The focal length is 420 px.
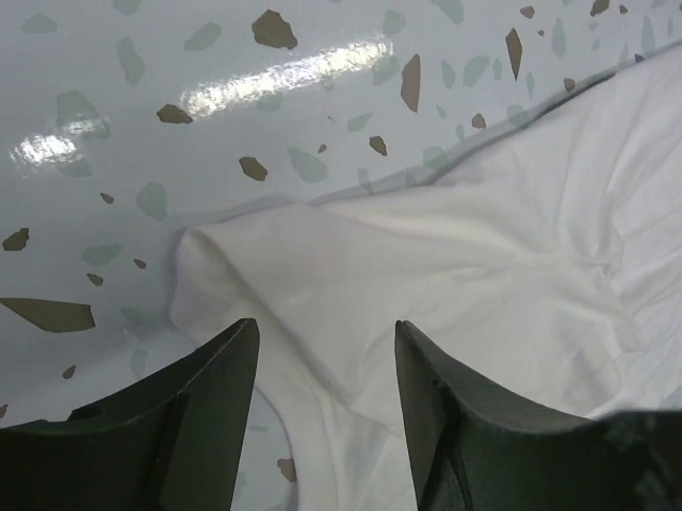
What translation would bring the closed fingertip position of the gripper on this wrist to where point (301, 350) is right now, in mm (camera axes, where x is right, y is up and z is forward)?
(-16, -23, 67)

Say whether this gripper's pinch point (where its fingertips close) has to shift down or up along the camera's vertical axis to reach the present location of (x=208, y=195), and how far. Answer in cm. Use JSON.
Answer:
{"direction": "up", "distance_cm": 5.2}

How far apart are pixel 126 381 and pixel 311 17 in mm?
181

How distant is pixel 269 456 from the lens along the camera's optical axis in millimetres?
223

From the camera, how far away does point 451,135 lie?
0.757 ft

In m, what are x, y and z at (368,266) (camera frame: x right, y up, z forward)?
(0.011, -0.004, 0.224)

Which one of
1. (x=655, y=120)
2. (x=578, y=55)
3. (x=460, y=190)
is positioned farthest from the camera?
(x=655, y=120)

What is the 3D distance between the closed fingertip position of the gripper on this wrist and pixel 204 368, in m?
0.058

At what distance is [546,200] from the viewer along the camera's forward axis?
0.276 metres

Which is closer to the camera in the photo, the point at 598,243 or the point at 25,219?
the point at 25,219

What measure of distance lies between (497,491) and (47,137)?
0.177 m

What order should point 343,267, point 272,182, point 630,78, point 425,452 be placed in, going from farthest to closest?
point 630,78 → point 343,267 → point 272,182 → point 425,452

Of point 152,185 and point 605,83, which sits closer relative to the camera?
point 152,185

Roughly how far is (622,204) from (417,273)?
0.196 metres

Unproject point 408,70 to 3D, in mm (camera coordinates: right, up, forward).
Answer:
(31, 96, 210)

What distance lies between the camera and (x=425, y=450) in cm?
9.6

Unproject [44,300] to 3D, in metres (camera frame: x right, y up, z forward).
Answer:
(-0.119, -0.016, 0.161)

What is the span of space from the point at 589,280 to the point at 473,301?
0.119 metres

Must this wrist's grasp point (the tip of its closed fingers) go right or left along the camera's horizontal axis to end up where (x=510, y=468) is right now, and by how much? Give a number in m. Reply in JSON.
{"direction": "right", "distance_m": 0.028}

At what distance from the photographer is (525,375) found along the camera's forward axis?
1.014 feet

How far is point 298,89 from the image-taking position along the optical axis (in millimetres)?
187

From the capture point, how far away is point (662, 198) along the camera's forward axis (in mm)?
342

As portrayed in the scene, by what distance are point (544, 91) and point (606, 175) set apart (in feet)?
0.301

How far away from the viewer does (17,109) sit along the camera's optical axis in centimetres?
14.4

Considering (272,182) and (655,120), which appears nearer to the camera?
(272,182)

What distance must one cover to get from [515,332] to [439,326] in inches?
2.82

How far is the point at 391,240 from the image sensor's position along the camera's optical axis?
0.742ft
